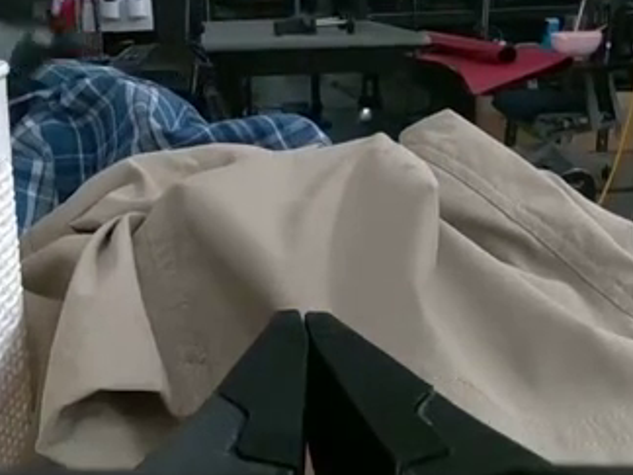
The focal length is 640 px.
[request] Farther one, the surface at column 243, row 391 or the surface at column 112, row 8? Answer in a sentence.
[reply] Comparing how far the surface at column 243, row 391 and the surface at column 112, row 8 are from the camera, the farther is the surface at column 112, row 8.
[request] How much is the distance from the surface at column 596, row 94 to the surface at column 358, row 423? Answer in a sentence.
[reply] Measured point to point, the surface at column 596, row 94 and the surface at column 358, row 423 are 3.27 m apart.
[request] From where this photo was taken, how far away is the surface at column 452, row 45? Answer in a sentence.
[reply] The distance between the lens and the surface at column 452, row 45 is 2.87 m.
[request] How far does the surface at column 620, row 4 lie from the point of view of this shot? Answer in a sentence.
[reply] The photo places the surface at column 620, row 4 at a depth of 2.78 m.
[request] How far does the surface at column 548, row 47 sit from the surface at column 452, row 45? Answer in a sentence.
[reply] The segment joining the surface at column 452, row 45 and the surface at column 548, row 47 has a length of 0.39 m.
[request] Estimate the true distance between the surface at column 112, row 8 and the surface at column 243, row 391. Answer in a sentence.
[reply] The actual distance between the surface at column 112, row 8 and the surface at column 243, row 391 is close to 3.02 m.
